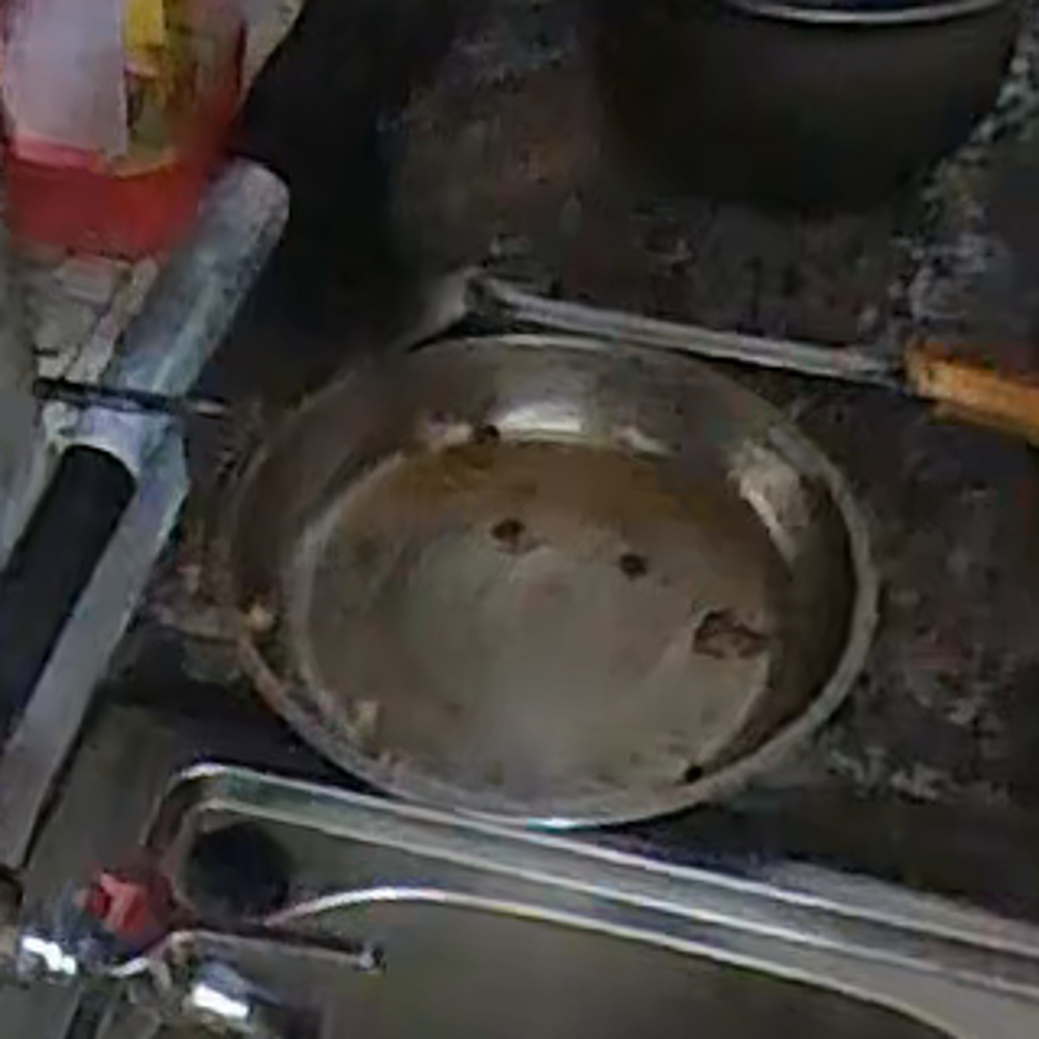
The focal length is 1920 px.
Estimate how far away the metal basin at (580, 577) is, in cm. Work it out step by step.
Edges: (206, 569), (877, 573)
True size ~ 24.4 cm
Size in the image = sqrt((877 - 206)**2 + (573 - 569)**2) = 671 px
Depth = focal length * true size / size in the image = 1920 * 24.4 / 671 = 69.8 cm
